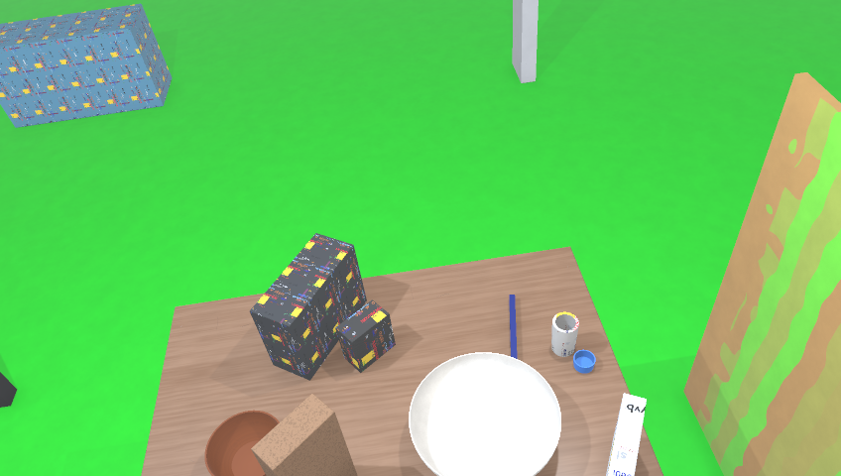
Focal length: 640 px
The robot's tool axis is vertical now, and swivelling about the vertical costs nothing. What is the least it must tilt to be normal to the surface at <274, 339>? Approximately 90°
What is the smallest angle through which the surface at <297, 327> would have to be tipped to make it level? Approximately 90°
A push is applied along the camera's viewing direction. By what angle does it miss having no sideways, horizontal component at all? Approximately 46°
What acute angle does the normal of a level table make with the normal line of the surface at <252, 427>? Approximately 58°
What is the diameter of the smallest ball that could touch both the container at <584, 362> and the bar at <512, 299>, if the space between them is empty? Approximately 91 millimeters
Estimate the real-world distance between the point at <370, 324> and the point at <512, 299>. Approximately 269 millimeters
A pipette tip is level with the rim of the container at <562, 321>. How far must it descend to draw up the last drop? Approximately 66 millimeters
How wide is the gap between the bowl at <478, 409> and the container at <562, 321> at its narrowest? Approximately 79 millimeters
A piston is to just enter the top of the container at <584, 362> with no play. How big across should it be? Approximately 32 millimeters
